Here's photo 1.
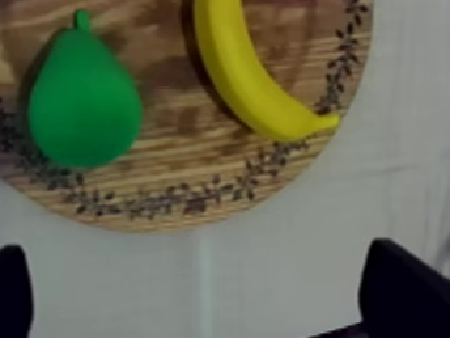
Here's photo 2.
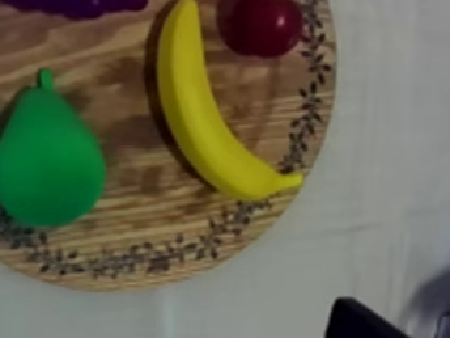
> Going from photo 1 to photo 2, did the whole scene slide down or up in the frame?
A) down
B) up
A
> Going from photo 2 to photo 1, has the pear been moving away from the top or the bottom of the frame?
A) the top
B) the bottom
B
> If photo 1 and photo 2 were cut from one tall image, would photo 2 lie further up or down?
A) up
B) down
A
